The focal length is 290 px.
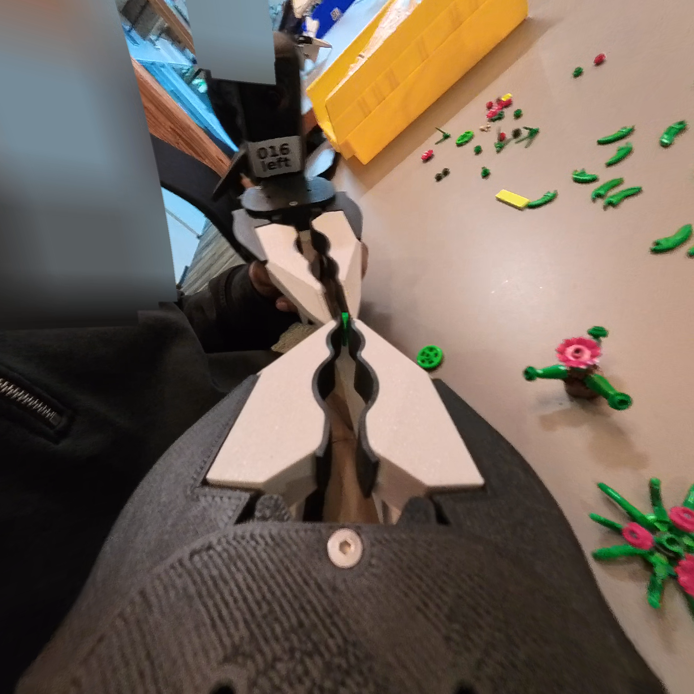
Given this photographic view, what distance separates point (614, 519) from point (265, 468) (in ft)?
0.478

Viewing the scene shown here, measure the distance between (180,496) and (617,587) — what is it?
6.20 inches

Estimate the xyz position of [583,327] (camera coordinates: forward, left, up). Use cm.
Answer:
(16.2, -13.1, 1.1)

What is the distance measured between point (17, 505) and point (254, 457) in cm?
16.8

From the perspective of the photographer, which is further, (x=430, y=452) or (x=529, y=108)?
(x=529, y=108)

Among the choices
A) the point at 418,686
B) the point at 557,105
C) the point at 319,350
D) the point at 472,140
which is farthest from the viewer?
the point at 472,140

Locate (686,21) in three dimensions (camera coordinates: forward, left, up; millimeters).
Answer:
(223, -260, 249)

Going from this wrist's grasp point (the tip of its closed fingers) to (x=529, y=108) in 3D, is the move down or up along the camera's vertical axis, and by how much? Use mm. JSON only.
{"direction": "up", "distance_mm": 219}

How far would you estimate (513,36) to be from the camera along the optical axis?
37.8 cm

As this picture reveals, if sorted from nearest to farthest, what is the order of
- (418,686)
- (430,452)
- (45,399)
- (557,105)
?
(418,686) → (430,452) → (45,399) → (557,105)

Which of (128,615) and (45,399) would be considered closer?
(128,615)

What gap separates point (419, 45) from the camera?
369 mm

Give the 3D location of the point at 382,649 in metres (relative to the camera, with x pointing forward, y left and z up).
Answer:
(0.040, -0.005, -0.041)

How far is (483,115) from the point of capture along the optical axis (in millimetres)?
328

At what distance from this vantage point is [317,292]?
0.164m

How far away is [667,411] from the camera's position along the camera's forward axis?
126 millimetres

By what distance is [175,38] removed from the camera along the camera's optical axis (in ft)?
15.312

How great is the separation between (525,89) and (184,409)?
0.456m

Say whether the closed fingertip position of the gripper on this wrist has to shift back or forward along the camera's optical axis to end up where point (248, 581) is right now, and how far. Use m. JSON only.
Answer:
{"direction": "back", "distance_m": 0.107}

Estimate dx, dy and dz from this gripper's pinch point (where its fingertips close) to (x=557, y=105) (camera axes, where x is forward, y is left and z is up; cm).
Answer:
(11.0, -19.0, 20.4)

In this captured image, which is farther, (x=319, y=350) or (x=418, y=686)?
(x=319, y=350)

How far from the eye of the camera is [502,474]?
0.217 feet

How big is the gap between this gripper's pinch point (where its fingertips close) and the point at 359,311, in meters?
0.138

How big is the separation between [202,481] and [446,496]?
53 mm

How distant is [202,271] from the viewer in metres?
3.657

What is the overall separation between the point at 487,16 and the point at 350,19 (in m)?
1.107

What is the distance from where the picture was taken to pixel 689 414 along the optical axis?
12.1 centimetres
